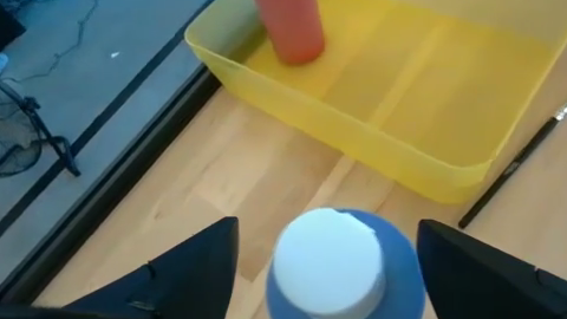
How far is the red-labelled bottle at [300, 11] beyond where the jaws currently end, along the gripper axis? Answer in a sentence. In the pointing direction, the distance still to close between the jaws and the red-labelled bottle at [300, 11] is 0.238 m.
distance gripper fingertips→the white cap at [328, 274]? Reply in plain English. Straight-line range from the fingertips to the white cap at [328, 274]: 0.018 m.
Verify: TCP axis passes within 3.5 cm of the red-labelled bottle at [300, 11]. No
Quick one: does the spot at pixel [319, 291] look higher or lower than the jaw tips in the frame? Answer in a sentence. The spot at pixel [319, 291] is lower in the frame.
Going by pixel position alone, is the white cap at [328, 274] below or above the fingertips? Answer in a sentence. The white cap at [328, 274] appears below the fingertips in the photo.
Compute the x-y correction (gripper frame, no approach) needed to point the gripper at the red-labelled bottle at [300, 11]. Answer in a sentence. To line the gripper up with the red-labelled bottle at [300, 11] in its own frame, it should move 0.004 m left and 0.069 m up.
